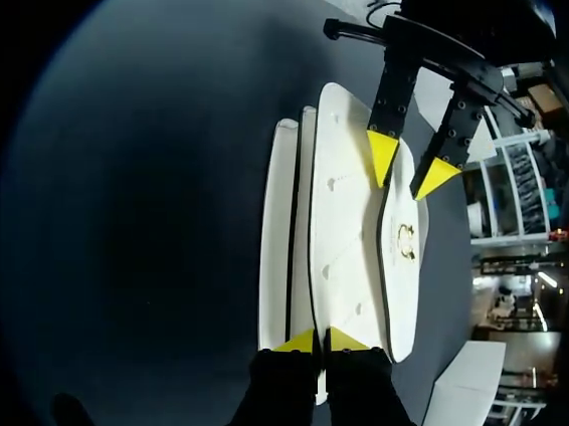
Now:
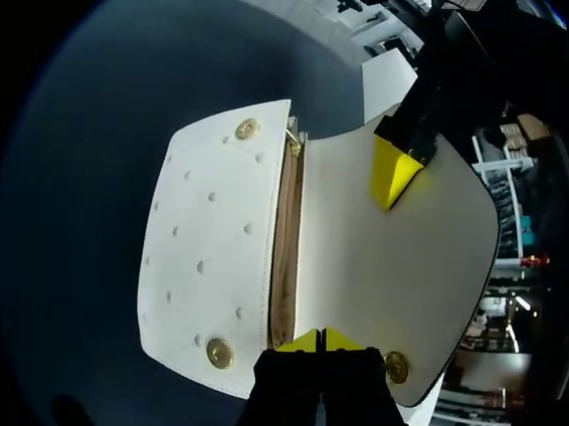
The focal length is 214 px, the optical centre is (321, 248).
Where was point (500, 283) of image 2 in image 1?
[529, 260]
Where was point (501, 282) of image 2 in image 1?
[529, 259]
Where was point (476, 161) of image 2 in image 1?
[495, 136]
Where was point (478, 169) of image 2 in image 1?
[497, 144]
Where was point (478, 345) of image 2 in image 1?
[507, 325]
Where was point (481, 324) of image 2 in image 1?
[509, 304]
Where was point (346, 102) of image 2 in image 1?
hidden
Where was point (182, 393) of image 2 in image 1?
hidden
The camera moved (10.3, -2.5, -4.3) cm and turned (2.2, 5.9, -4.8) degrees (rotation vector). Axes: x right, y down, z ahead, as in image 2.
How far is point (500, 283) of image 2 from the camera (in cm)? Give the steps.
In image 1: (529, 260)
Lens distortion: too large to triangulate
Estimated depth: about 162.7 cm
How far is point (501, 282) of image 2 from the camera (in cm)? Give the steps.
In image 1: (529, 259)
Lens distortion: too large to triangulate
Estimated depth: about 162.5 cm
